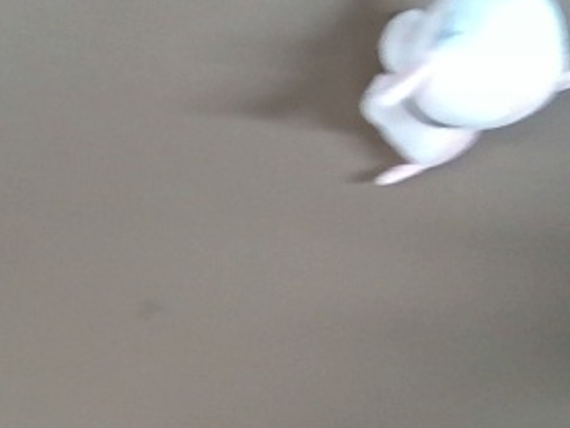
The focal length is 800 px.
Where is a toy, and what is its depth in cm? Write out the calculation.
Position in the image: (478, 58)
Edge pixels: (362, 114), (558, 9)
Size in pixels = sqrt((558 - 362)^2 + (114 - 9)^2) = 222 px
Physical size: about 13.8 cm
Depth = focal length * physical size / size in pixels = 800 * 13.8 / 222 = 49.7 cm
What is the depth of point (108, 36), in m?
0.627
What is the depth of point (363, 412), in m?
0.714
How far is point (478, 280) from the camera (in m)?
0.693
